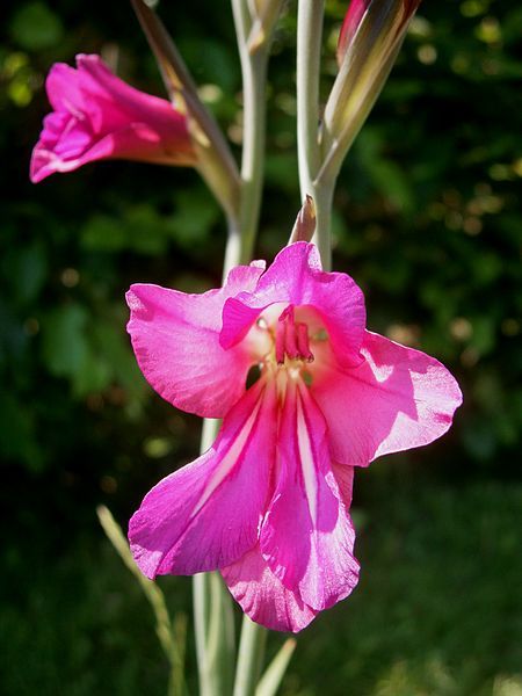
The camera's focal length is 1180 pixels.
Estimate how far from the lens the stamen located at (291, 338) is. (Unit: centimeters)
Around 17.3 cm.
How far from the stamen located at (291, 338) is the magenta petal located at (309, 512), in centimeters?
Around 2.6 cm.
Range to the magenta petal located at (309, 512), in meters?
Around 0.162 m.
